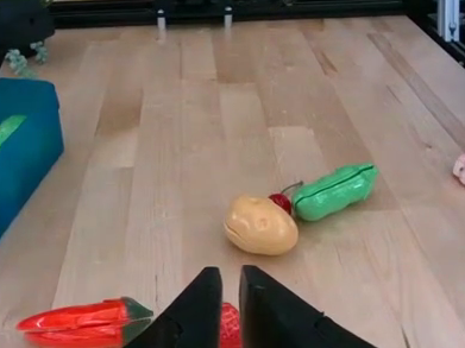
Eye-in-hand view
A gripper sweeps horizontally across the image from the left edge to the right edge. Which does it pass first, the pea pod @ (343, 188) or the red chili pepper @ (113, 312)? the red chili pepper
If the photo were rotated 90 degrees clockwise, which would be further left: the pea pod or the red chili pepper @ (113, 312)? the red chili pepper
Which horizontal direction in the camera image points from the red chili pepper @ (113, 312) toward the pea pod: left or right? right
